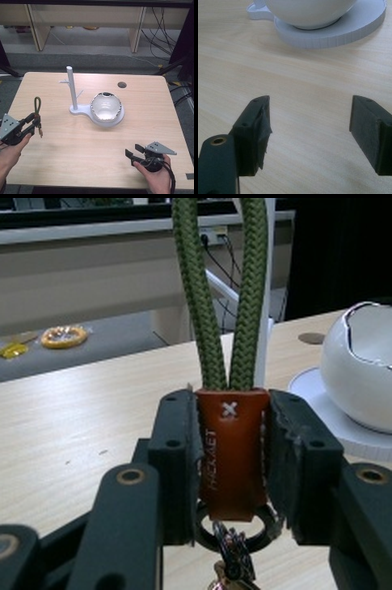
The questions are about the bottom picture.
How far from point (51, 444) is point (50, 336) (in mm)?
1942

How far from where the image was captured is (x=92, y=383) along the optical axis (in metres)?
0.46

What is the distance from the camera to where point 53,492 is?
0.971 ft

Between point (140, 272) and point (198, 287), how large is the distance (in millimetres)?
1584

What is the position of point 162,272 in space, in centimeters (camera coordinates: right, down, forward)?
(-15.3, -54.8, 161.9)

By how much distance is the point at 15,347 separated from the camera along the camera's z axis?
2.06m

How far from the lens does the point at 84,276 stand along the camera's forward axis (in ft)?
4.84

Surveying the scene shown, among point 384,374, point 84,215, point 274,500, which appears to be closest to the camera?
point 274,500

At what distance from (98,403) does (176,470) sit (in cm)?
35.9

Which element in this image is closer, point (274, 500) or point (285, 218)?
point (274, 500)

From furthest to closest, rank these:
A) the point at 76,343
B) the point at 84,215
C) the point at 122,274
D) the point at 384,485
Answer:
the point at 76,343 > the point at 122,274 > the point at 84,215 > the point at 384,485

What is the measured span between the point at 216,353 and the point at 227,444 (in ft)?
0.08

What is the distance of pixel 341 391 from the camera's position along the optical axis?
32.2 cm

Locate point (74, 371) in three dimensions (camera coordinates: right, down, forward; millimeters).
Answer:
(-164, -30, 488)

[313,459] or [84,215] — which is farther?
[84,215]

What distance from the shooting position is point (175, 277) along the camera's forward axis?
5.456ft

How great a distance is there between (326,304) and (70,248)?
3.644ft

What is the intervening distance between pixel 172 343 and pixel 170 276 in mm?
462

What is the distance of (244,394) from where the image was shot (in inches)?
3.64

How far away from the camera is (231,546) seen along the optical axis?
9.0 cm

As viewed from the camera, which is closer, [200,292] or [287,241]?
[200,292]

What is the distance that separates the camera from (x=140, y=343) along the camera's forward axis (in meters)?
2.15

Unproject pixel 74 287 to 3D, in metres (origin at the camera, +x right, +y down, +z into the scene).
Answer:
(-0.499, -0.438, 1.479)
